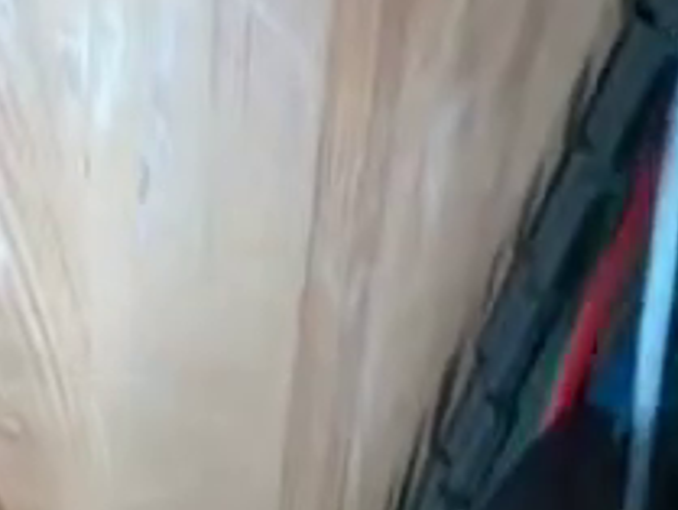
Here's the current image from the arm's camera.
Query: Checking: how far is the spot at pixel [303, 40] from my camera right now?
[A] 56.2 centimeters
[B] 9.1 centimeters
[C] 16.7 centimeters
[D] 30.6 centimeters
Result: C
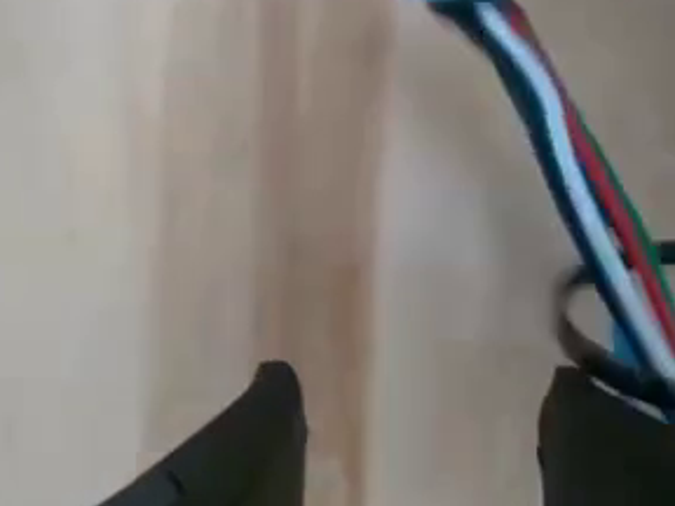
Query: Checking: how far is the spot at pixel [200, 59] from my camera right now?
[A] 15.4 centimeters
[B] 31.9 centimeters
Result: A
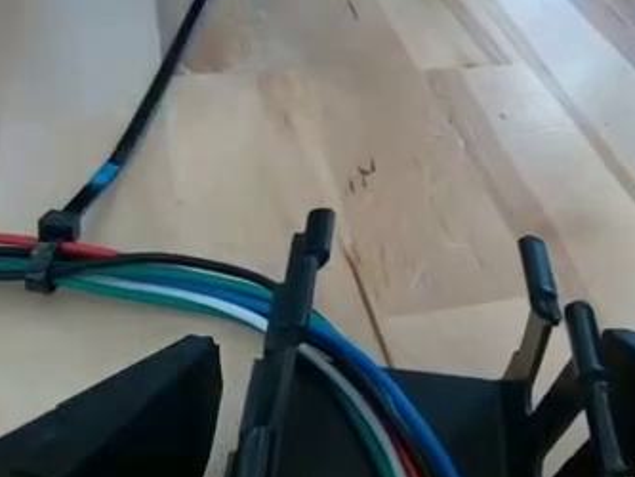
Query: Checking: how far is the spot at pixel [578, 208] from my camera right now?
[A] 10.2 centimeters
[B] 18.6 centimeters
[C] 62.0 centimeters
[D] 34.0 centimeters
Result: B
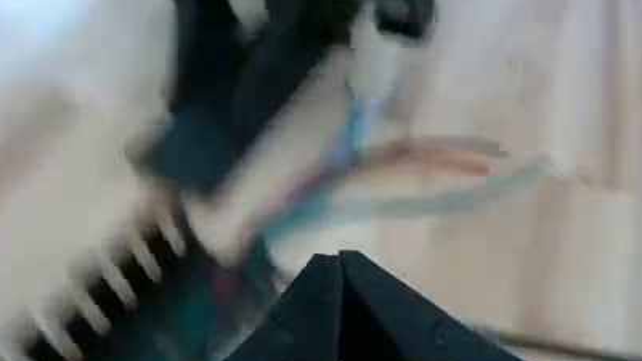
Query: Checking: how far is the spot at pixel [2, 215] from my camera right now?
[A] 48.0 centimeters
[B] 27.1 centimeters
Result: B
